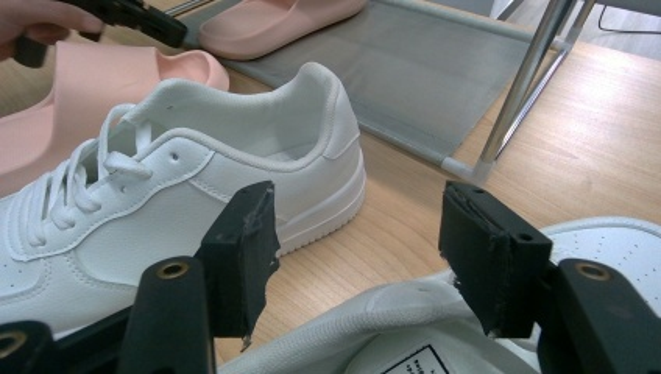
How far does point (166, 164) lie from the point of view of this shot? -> 16.3 centimetres
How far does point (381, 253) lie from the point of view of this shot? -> 23.4 centimetres
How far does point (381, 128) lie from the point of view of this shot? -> 30.7 centimetres
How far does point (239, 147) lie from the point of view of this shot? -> 24.2 centimetres
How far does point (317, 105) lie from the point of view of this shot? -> 21.7 centimetres
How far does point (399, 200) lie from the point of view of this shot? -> 26.2 centimetres
